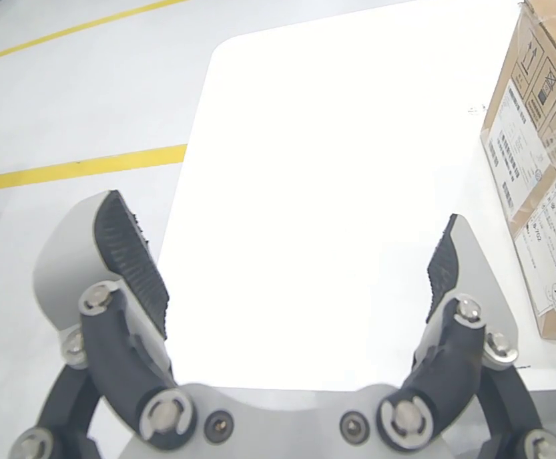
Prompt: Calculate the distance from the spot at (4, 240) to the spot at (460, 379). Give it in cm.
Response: 184.6 cm

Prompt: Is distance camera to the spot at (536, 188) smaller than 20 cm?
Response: No

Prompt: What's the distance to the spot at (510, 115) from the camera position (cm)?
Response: 29.1 cm

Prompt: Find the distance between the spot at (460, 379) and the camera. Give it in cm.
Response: 7.2 cm

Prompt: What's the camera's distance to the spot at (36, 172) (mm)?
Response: 1606 mm

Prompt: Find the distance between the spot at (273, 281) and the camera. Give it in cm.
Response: 35.4 cm

